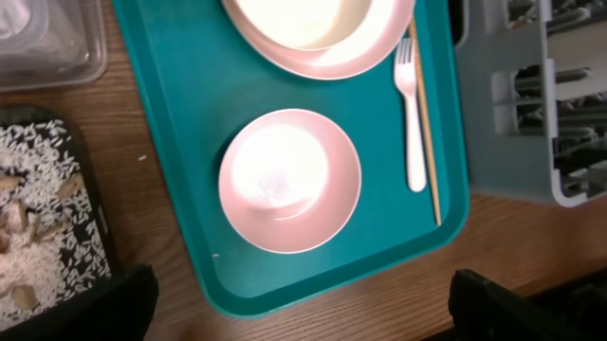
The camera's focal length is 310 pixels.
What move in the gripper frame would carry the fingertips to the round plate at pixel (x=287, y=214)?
1.6 centimeters left, 9.7 centimeters down, 18.0 centimeters forward

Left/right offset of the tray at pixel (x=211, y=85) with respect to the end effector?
8.1 centimeters left

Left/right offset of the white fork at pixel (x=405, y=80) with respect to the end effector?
10.4 centimeters right

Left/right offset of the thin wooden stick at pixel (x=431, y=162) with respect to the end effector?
14.1 centimeters right

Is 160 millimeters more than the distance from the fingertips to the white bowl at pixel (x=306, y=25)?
no

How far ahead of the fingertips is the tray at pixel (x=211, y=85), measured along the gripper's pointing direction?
20.6 centimeters

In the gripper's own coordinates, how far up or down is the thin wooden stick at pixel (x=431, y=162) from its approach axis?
6.9 centimeters down

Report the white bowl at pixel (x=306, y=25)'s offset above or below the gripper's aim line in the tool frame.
6.9 centimeters up

